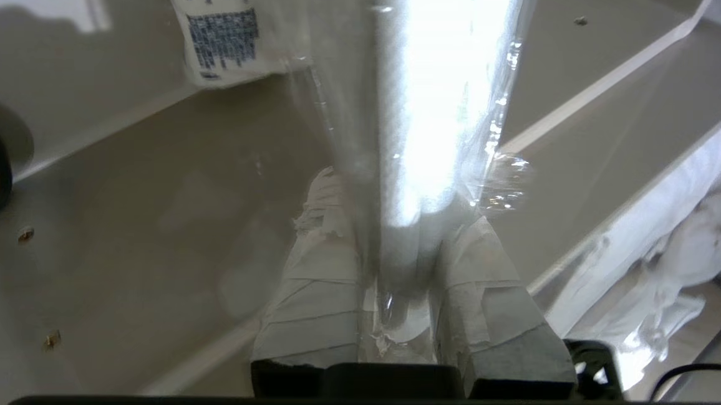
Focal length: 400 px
Query: Does the gap between the lens and pixel (254, 225) exceed 8 cm? (yes/no)
Result: yes
Query: is pixel (25, 324) behind pixel (24, 204) depth-wise
(yes/no)
Result: no
Query: How far back from the lens is pixel (138, 272), in cm? Digits only.
Result: 17.2
Query: Determine whether pixel (130, 366) or pixel (170, 138) is closer to the camera.
Result: pixel (130, 366)
Query: At what distance from the camera does pixel (611, 72) appear, in cm? Digits only.
Result: 20.8
Query: Please compute the straight-line distance between pixel (170, 138) and pixel (24, 204). Answer in cm. Digits only.
Result: 7.5
